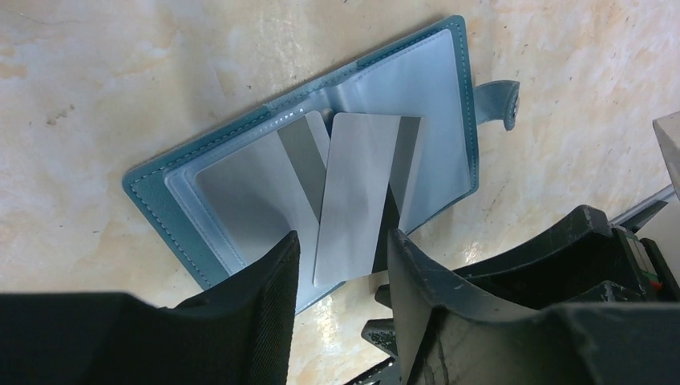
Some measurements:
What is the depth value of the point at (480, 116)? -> Looking through the camera, the point at (480, 116) is about 19 cm away.
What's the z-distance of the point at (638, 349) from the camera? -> The distance from the camera to the point at (638, 349) is 3 cm.
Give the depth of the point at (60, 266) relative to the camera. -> The z-distance from the camera to the point at (60, 266) is 12 cm.
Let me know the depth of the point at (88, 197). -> The point at (88, 197) is at a depth of 12 cm.
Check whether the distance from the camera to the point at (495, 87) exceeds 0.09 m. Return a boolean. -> True
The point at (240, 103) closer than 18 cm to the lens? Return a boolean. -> True
